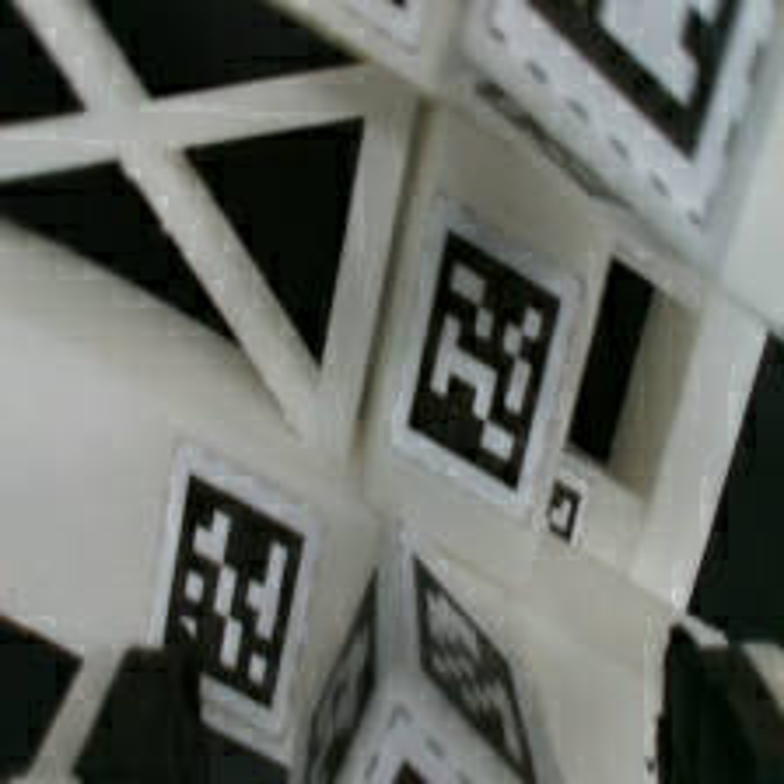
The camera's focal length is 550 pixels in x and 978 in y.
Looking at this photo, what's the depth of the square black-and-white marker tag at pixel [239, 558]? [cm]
9.7 centimetres
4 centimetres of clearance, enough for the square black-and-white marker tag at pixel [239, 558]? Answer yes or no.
Yes
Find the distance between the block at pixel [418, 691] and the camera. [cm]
6.9 centimetres
